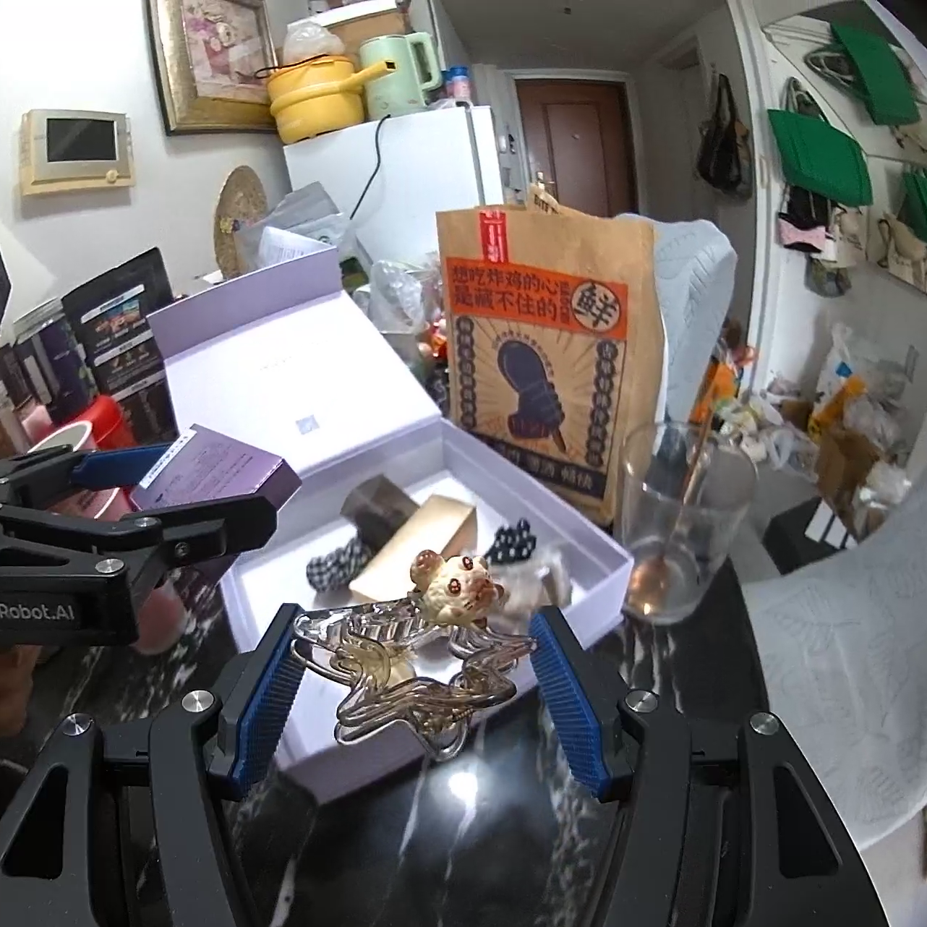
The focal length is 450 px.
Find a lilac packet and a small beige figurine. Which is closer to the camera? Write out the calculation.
Lilac packet: pixel (202, 465), depth ≈ 16.7 cm
Small beige figurine: pixel (459, 592), depth ≈ 10.1 cm
Comparison: 10.1 < 16.7
Closer: small beige figurine
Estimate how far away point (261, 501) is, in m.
0.14
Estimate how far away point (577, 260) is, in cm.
23.0
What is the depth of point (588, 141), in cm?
257.0
